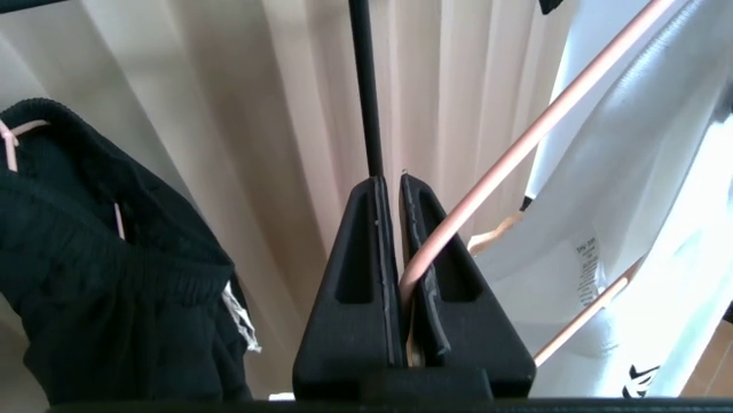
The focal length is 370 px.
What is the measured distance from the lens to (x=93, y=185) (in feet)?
1.074

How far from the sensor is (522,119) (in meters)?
1.092

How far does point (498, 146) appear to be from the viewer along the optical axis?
1.094m

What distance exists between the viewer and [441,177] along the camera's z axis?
40.10 inches

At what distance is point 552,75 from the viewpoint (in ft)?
3.445

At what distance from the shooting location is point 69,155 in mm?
310

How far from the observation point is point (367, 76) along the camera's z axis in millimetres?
460

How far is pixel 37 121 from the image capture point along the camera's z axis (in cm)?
27.8

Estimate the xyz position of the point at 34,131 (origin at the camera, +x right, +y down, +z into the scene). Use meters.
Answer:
(-0.251, -0.058, 0.281)

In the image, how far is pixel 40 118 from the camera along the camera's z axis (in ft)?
0.915
